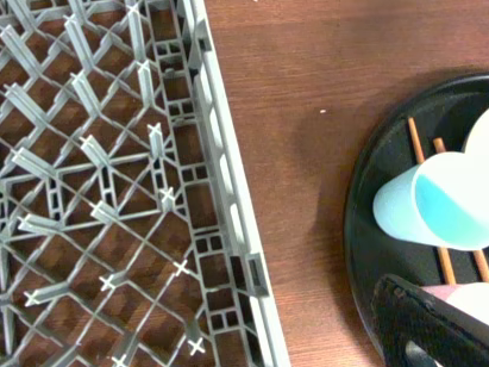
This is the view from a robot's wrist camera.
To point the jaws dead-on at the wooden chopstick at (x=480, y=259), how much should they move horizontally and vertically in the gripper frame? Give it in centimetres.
It's 28.3 centimetres to the right and 17.6 centimetres down in the gripper's frame.
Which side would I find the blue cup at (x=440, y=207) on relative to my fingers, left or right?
Confirmed: right.
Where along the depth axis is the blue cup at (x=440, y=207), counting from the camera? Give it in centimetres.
34.1 centimetres from the camera.
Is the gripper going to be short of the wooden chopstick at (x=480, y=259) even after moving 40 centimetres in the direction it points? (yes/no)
no
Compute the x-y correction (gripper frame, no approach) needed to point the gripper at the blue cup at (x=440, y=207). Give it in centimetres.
To center the blue cup at (x=440, y=207) on the tool axis, the gripper moves 22.5 centimetres to the right and 11.5 centimetres down.
